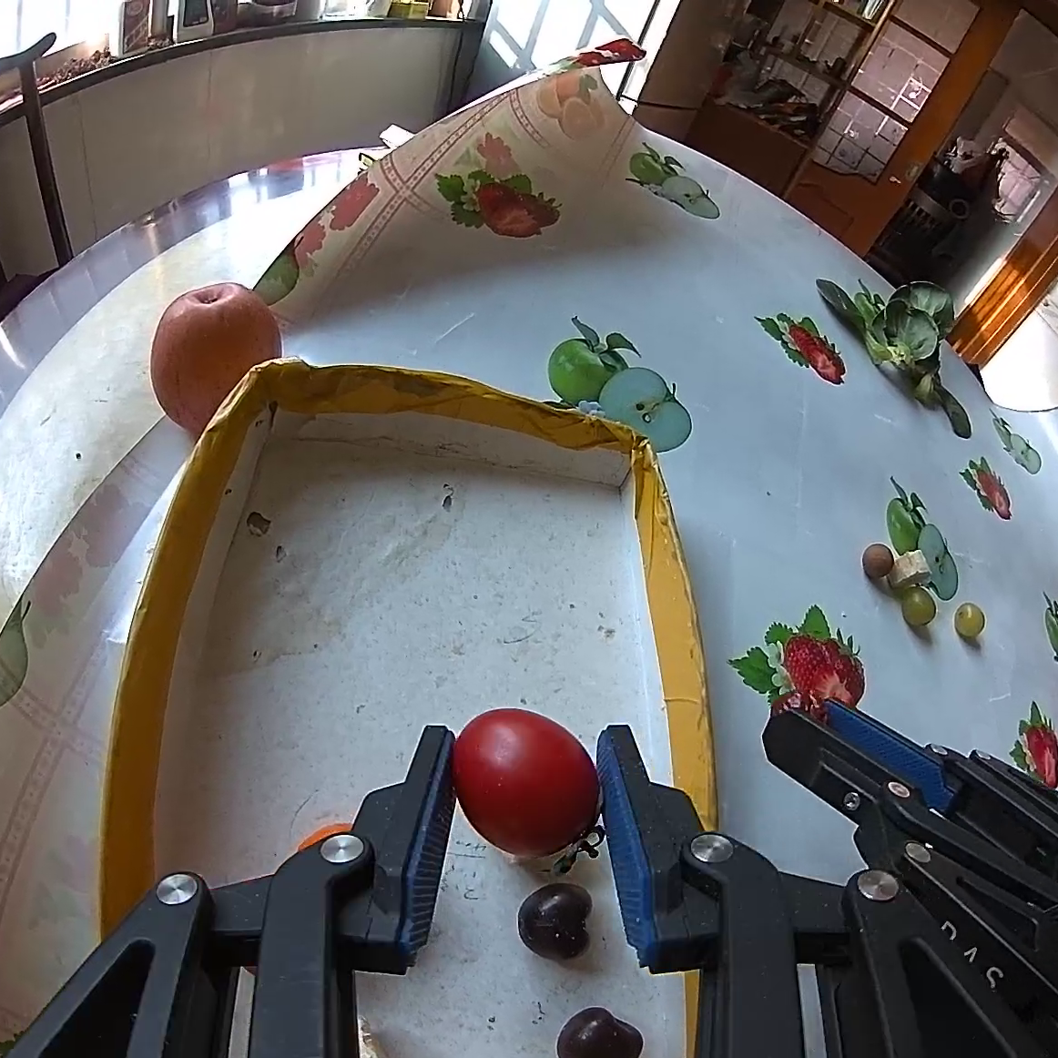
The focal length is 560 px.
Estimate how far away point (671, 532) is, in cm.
22.9
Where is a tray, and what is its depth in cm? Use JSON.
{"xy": [388, 553], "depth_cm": 23.2}
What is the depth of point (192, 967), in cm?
4.9
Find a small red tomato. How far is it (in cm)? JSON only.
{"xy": [524, 778], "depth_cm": 10.3}
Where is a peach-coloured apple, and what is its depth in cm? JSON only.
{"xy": [216, 330], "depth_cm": 20.4}
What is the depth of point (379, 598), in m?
0.223
